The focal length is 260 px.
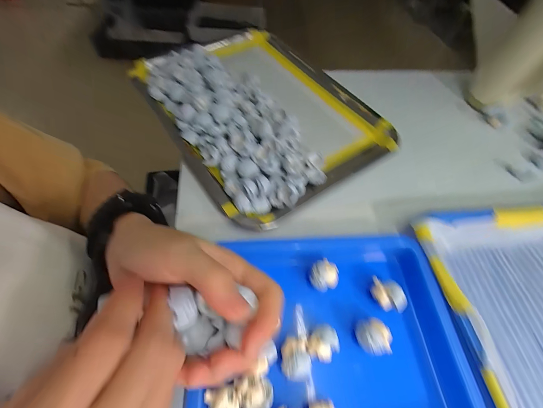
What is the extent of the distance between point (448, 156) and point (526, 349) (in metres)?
0.52

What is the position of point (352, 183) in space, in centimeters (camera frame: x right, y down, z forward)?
(10.1, -2.6, 32.4)

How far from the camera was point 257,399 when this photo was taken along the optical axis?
0.19 m

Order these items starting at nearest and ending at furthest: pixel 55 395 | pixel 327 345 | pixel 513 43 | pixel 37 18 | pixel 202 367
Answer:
1. pixel 55 395
2. pixel 202 367
3. pixel 327 345
4. pixel 513 43
5. pixel 37 18

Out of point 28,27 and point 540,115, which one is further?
point 28,27

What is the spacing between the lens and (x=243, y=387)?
19.2cm

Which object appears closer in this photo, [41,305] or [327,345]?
[41,305]

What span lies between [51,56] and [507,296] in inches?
67.58

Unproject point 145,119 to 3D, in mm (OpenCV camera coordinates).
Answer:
(-602, -403, 1246)

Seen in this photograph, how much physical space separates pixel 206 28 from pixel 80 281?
151.8 cm

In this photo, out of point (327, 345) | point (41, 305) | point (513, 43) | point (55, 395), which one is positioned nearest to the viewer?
point (55, 395)

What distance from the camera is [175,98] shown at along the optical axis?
35.4 cm

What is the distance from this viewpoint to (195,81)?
1.223 feet

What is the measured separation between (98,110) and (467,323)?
1.59 metres

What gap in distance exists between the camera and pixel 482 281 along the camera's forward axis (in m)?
0.27

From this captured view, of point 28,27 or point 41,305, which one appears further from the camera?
point 28,27

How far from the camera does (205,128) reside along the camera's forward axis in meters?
0.32

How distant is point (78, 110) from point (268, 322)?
1583 mm

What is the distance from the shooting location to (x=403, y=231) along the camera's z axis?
10.65 inches

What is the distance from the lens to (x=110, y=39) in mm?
1472

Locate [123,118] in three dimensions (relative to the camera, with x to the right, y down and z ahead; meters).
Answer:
(-0.737, -0.423, 1.302)

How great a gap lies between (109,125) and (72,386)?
5.117ft

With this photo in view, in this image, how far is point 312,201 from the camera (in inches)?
11.70
